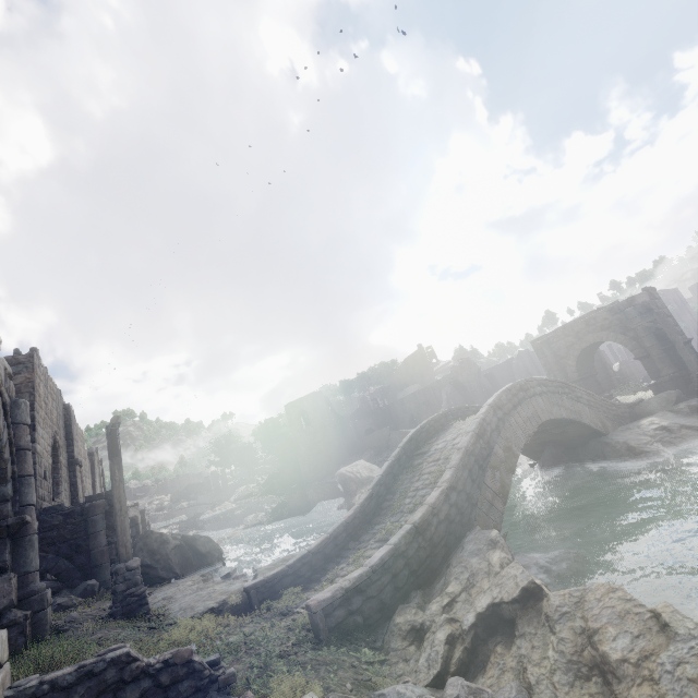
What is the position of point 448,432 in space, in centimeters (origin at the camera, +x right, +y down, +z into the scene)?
(398, 333, 1391)

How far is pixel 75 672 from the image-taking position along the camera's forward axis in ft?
12.1

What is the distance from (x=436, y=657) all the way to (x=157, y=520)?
86076 millimetres

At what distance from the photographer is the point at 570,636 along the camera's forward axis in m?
4.15

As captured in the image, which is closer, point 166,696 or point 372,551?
point 166,696

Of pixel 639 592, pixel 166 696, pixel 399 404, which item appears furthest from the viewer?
pixel 399 404

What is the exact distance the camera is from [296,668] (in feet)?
16.7

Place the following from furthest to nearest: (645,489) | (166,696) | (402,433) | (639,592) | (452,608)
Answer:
(402,433) > (645,489) > (639,592) > (452,608) > (166,696)

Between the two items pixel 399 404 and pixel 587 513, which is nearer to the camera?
pixel 587 513

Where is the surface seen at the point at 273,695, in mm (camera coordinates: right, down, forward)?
(-882, 4031, 4062)

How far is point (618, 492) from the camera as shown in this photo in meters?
13.2

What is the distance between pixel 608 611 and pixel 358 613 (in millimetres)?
4190

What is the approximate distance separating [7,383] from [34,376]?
534cm

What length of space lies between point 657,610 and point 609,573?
226 inches

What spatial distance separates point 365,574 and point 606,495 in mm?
11791

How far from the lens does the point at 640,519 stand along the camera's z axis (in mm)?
10906

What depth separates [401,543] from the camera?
7.56 metres

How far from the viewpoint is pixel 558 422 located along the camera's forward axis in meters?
14.1

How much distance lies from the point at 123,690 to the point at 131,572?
6028 mm

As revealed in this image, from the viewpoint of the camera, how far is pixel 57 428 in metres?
17.4

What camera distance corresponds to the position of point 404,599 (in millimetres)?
7082

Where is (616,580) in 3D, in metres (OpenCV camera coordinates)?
(5.87, 5.08, 7.66)

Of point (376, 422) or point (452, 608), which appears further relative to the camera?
point (376, 422)
